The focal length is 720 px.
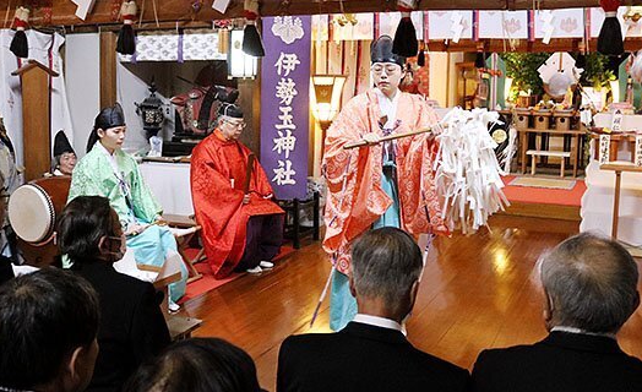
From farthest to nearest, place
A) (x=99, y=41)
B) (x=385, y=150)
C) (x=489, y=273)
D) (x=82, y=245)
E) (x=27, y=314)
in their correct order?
1. (x=99, y=41)
2. (x=489, y=273)
3. (x=385, y=150)
4. (x=82, y=245)
5. (x=27, y=314)

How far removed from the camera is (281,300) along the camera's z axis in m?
5.29

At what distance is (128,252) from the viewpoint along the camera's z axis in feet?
14.8

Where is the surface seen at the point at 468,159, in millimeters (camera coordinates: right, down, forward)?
(825, -202, 3979)

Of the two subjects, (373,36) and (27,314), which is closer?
(27,314)

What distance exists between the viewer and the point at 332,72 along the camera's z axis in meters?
8.81

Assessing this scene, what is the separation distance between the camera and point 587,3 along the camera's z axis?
299 centimetres

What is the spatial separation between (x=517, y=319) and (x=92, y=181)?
3.04 m

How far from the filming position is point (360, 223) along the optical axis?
13.9 feet

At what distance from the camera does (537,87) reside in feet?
50.5

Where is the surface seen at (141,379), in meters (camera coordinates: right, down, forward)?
(-0.27, 0.27, 1.08)

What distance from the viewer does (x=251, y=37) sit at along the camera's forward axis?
11.9ft

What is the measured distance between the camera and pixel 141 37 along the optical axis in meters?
7.25

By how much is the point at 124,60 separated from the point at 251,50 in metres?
4.41

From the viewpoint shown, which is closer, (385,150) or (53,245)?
(385,150)

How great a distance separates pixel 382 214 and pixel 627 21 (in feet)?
15.4

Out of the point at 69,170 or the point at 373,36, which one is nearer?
the point at 69,170

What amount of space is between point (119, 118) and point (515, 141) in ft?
34.4

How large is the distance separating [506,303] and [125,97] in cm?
471

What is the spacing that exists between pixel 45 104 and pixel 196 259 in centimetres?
217

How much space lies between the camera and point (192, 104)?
7835 mm

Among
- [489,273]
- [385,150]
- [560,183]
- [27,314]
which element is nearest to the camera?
[27,314]

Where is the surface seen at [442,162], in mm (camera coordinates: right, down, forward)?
(695, -192, 4063)
